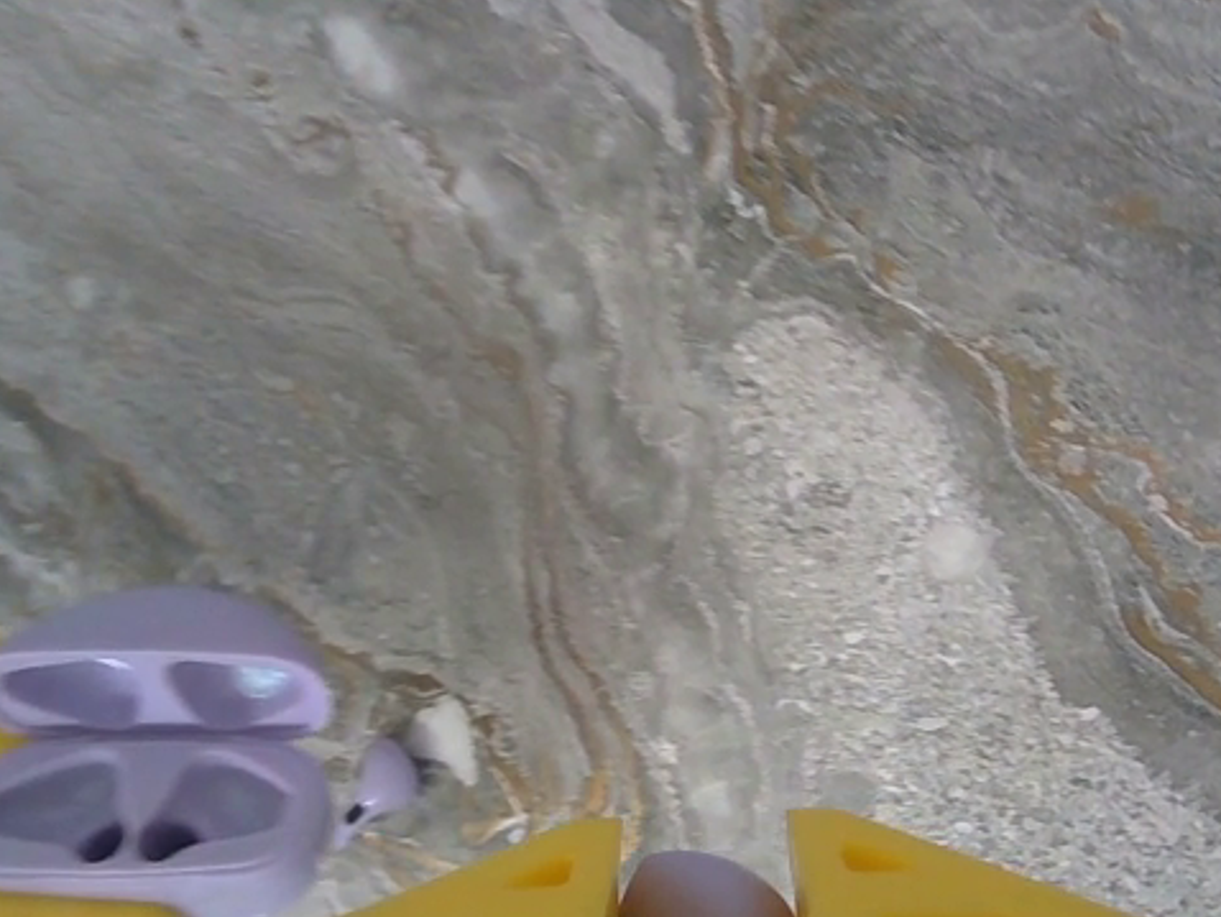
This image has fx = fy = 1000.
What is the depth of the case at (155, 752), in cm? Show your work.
True size ≈ 4.6 cm
Edges: (4, 730), (323, 777)
Size in the image = √((323 − 4)² + (777 − 730)²) = 322 px
Distance from the camera = focal length × true size ÷ size in the image = 1000 × 4.6 ÷ 322 = 14.3 cm
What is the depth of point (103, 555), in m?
0.28
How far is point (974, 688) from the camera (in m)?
0.20
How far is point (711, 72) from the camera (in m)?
0.23
